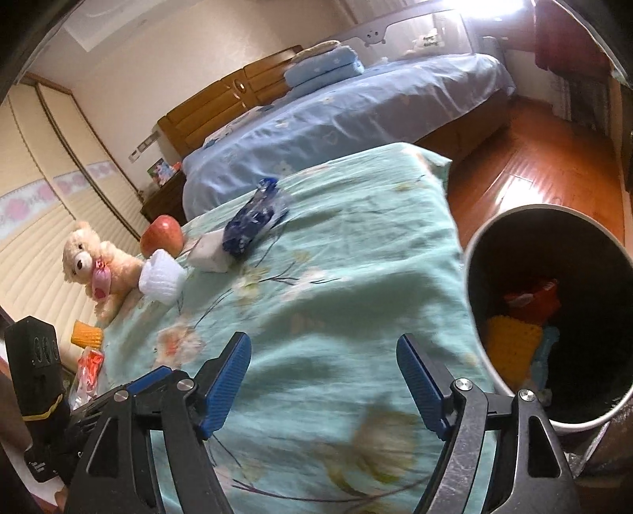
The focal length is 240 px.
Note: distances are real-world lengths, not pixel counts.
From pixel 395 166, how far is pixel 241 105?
2.411m

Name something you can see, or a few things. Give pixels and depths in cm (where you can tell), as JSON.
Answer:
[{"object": "bin", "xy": [475, 277], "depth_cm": 16.3}, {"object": "yellow foam net", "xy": [87, 334]}, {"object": "red wrapper", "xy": [89, 368]}]

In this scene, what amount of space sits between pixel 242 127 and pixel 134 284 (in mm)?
1604

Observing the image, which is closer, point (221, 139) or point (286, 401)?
point (286, 401)

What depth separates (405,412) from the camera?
0.340ft

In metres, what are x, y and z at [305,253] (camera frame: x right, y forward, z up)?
(-0.014, 0.225, 0.017)

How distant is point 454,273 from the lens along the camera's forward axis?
14.2 centimetres

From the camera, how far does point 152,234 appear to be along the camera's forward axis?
0.341 m

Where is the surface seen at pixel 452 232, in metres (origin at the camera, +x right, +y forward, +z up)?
(0.104, 0.173, 0.031)

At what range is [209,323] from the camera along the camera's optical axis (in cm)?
22.3

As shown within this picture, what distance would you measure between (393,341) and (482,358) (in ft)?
0.178

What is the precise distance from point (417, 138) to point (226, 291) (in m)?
0.734

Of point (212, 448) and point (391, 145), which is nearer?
point (212, 448)

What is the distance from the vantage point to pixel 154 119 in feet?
5.229

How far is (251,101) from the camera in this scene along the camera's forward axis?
6.355 ft

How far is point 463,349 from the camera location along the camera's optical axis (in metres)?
0.109

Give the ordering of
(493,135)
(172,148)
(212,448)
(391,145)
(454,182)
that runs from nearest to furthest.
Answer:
1. (212,448)
2. (391,145)
3. (454,182)
4. (493,135)
5. (172,148)

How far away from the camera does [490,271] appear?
186mm
